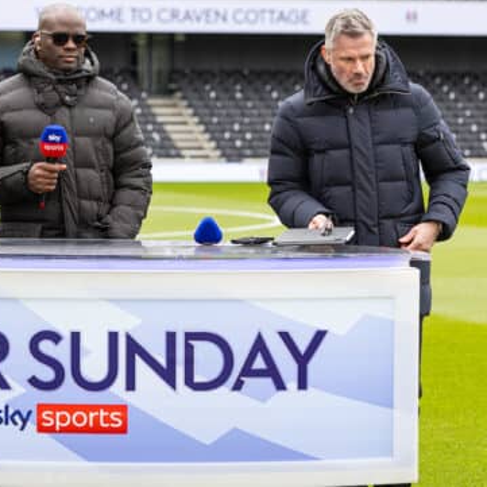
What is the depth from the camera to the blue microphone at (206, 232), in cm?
557.8
